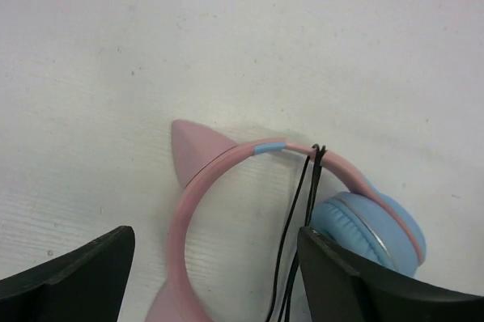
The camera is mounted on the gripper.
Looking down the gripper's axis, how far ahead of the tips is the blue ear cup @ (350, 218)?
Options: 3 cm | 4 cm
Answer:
4 cm
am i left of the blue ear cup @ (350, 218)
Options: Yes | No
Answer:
Yes
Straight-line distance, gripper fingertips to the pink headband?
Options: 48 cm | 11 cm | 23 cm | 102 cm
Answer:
11 cm
